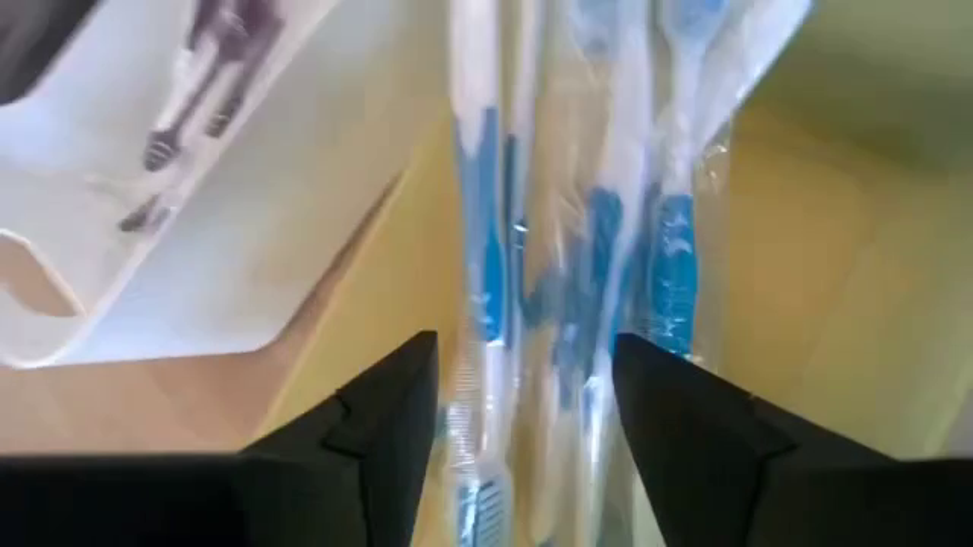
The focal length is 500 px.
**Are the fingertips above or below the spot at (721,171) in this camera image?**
below

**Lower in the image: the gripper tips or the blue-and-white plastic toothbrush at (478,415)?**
the blue-and-white plastic toothbrush at (478,415)

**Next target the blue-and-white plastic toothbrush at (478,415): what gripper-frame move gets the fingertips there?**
1.2cm left, 2.8cm down, 1.6cm forward

